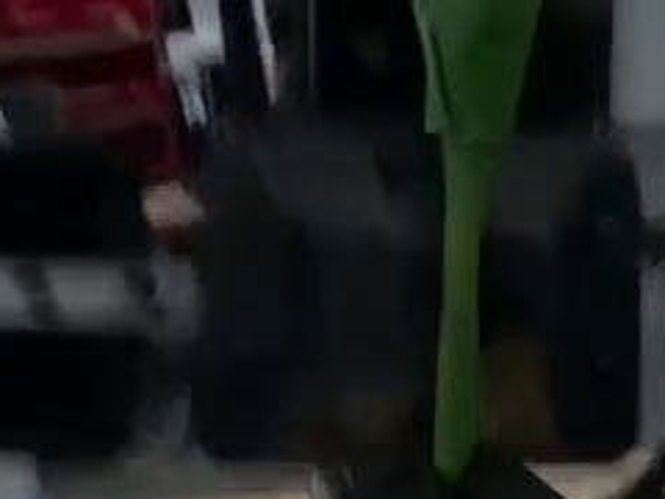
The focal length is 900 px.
Check whether the distance from the camera to the spot at (109, 9) exceeds 220 cm. Return JSON.
Answer:
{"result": true}
How far is the spot at (175, 317) located from the upright green stem at (453, 350) in cm? Return JSON.
Answer:
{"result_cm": 9.1}
Can you estimate how far the spot at (605, 320) is from the spot at (109, 9) in cm? Return JSON.
Answer:
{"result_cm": 383.7}
The upright green stem at (453, 350) — depth in cm? Return JSON.
Answer:
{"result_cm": 9.9}
What's the distance to the spot at (223, 353) from the camera position in cm? Return JSON.
Answer:
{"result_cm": 15.6}
What is the distance between the spot at (264, 453) and the spot at (223, 353), measured point to point in cm? Return JSON.
Answer:
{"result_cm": 1.9}
Which one is deeper in the image, the spot at (605, 320) or the spot at (137, 18)? Return JSON.
Answer:
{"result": "spot at (137, 18)"}
how far away is the spot at (264, 453) from the camera in this shot
Give it in cm. Return JSON.
Answer:
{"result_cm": 14.9}
